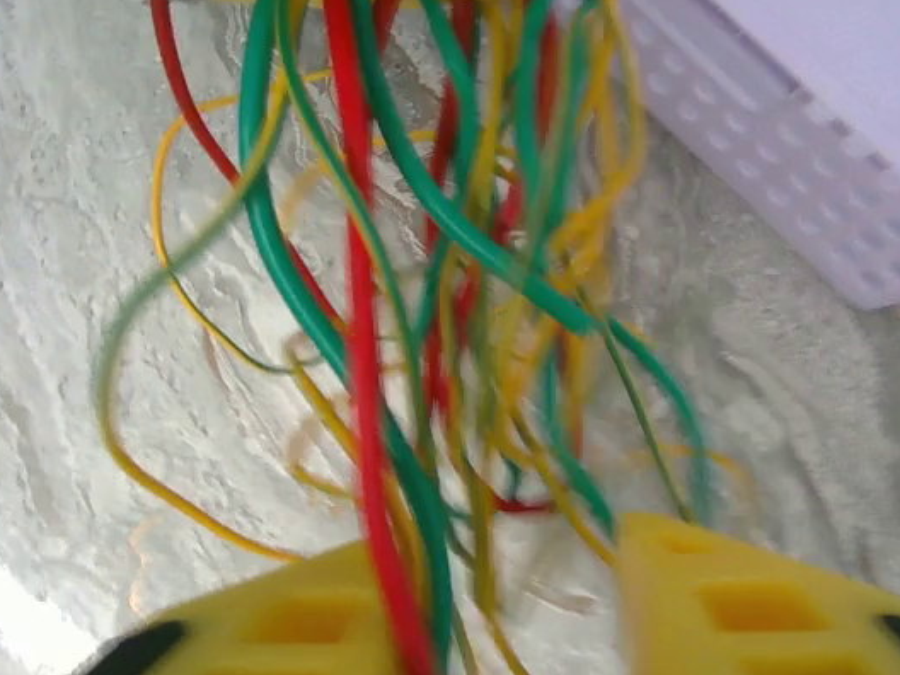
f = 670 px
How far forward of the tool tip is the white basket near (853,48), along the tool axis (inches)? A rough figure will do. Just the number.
9
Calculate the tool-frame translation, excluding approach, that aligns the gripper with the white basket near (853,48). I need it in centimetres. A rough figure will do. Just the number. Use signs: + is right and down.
(14, -5)
